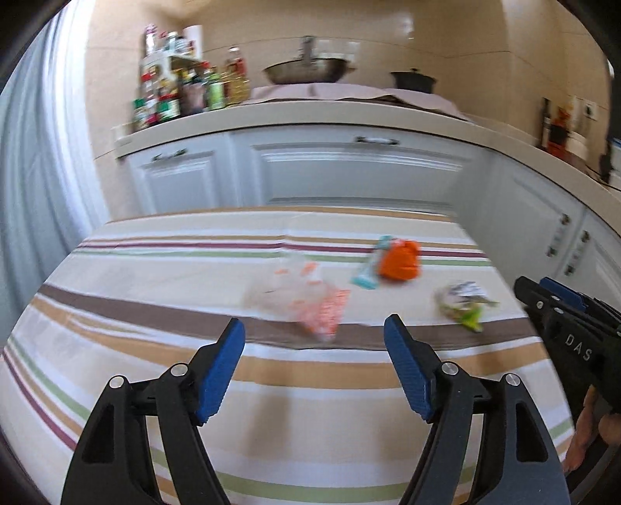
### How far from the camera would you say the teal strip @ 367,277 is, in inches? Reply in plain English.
From the lens, the teal strip @ 367,277 is about 9.9 inches away.

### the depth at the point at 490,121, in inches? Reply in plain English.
From the viewpoint of this photo, the point at 490,121 is 24.1 inches away.

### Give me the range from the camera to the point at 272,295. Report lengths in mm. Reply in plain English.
The camera sees the point at 272,295 at a depth of 198 millimetres.

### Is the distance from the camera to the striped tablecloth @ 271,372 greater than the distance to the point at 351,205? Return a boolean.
False

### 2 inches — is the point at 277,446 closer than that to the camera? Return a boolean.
False

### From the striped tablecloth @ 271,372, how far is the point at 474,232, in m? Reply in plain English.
From the striped tablecloth @ 271,372 to the point at 474,232 it is 0.850 metres.

